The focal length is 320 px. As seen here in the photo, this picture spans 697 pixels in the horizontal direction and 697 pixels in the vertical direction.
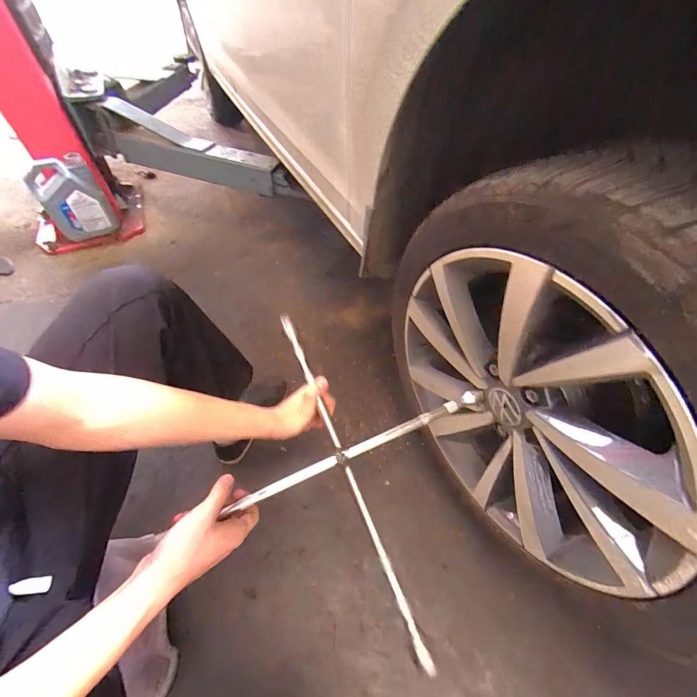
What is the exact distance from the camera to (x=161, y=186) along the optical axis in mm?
1630

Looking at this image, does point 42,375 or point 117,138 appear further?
point 117,138

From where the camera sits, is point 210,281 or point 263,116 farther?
point 210,281

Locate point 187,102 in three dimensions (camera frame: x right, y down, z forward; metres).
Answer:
(-1.072, -1.639, 2.150)

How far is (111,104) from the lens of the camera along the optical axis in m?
1.114

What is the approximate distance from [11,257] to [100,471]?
4.337 feet

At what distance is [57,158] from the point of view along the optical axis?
1139mm

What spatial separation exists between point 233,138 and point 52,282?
1499mm

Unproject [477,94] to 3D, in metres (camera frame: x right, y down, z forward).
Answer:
(0.173, -0.342, 0.434)

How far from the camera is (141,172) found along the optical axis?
5.482 ft

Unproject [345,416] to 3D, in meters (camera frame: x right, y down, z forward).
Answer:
(-0.011, 0.219, 1.039)

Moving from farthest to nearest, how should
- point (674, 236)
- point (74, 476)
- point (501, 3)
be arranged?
point (74, 476) > point (501, 3) > point (674, 236)

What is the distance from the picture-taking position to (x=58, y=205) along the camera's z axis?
47.21 inches

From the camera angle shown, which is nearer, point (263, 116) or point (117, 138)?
point (263, 116)

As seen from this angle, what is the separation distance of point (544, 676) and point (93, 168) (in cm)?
197.8

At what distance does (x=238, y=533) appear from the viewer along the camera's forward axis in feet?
1.259

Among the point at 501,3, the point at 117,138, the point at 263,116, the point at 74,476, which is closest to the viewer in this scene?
the point at 501,3

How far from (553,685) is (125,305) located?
37.50 inches

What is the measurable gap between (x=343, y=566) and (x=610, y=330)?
0.668m

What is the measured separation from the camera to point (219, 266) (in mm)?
1280

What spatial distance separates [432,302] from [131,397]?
0.443m

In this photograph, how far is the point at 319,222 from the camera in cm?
137.2

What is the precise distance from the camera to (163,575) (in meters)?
0.325
